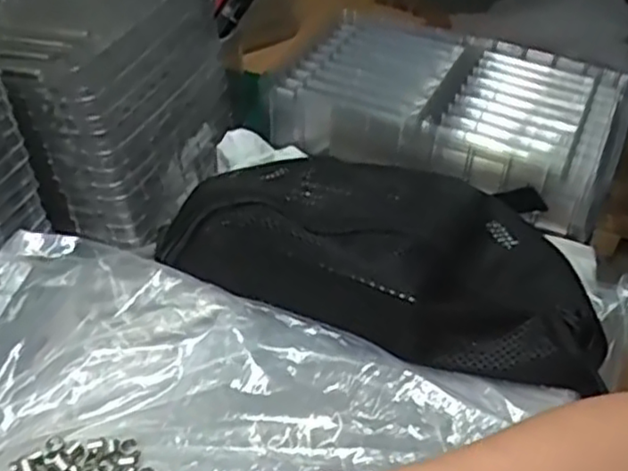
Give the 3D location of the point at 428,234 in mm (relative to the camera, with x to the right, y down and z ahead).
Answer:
(70, -1, 426)

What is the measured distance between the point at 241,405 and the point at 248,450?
1.00 inches

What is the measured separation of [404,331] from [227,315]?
0.374 feet

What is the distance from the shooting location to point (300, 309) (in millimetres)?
445

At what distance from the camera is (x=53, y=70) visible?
0.430m

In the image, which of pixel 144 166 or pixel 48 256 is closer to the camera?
pixel 48 256

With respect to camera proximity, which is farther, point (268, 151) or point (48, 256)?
point (268, 151)

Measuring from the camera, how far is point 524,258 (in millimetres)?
456

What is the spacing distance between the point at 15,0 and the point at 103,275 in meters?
0.212

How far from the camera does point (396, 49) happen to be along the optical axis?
62.5 cm

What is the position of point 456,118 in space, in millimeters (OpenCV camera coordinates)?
(111, -92, 542)

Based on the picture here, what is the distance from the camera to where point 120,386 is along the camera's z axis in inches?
16.58

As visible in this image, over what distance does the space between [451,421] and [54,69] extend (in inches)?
12.33

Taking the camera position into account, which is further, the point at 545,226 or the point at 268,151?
the point at 268,151

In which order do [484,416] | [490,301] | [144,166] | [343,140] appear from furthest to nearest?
[343,140]
[144,166]
[490,301]
[484,416]

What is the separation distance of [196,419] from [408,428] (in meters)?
0.121

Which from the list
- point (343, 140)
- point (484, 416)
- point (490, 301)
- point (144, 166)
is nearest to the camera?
point (484, 416)

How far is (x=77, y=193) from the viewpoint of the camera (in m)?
0.466

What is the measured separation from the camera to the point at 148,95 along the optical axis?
476 mm

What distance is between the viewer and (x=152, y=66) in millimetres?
481

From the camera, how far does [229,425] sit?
0.400 m

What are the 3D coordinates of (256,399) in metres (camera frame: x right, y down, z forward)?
(-0.033, 0.095, 0.406)
